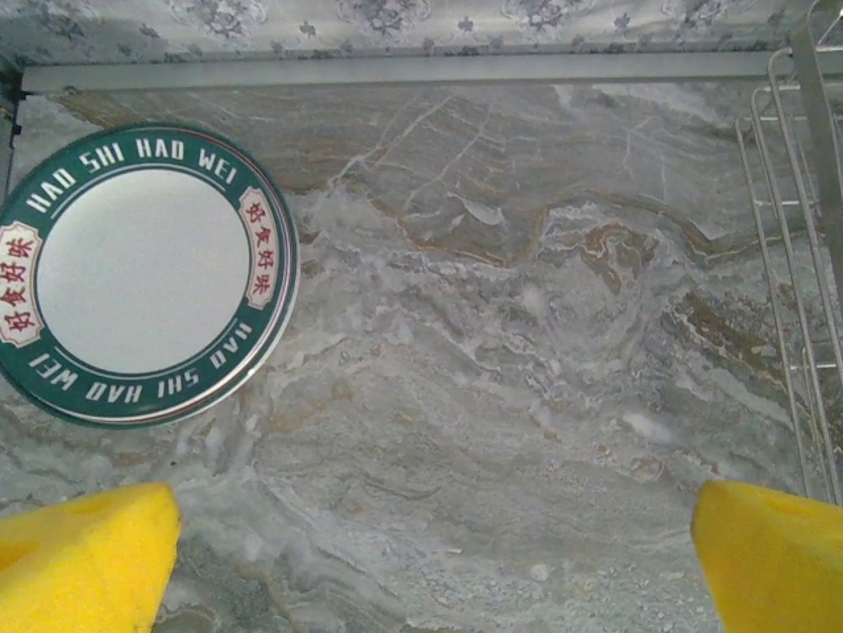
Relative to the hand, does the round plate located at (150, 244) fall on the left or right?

left

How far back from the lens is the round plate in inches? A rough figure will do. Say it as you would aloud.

thirteen inches

